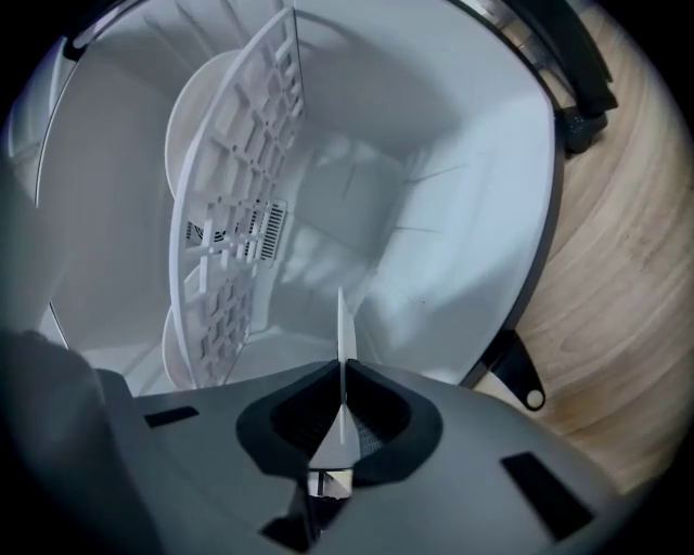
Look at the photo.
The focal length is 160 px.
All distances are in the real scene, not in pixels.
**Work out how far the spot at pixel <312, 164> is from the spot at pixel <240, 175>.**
135 mm

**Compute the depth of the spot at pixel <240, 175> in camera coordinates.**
102 mm

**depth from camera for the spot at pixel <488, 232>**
82 mm

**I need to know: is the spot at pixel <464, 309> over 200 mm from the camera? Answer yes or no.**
No

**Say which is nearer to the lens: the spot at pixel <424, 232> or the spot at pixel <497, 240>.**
The spot at pixel <497, 240>

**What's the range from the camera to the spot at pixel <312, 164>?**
202 mm

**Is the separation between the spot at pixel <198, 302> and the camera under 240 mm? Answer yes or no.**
Yes

